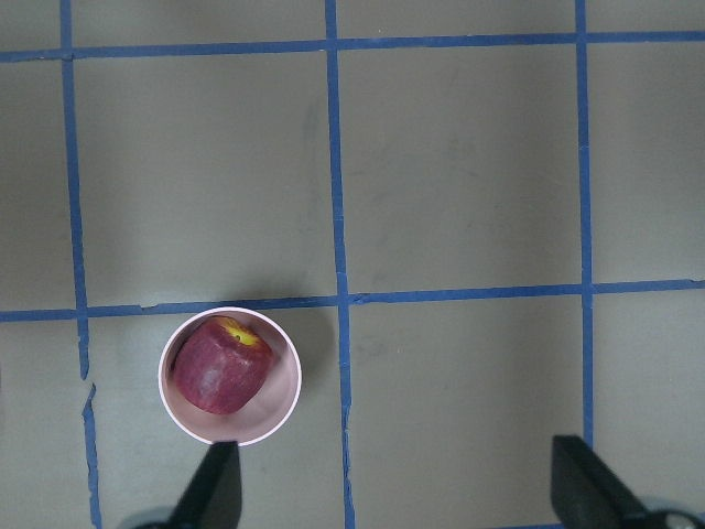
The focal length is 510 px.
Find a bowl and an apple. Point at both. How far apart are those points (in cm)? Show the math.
Bowl: pixel (262, 416), depth: about 47.5 cm
Apple: pixel (224, 363), depth: about 43.8 cm
Difference across the image: about 6.2 cm
Depth difference = 47.5 - 43.8 = 3.7 cm
Total distance = sqrt(difference across the image^2 + depth difference^2) = sqrt(6.2^2 + 3.7^2) = 7.2 cm
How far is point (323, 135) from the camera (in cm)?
47.5
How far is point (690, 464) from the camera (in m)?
0.506
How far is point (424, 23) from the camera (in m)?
0.472
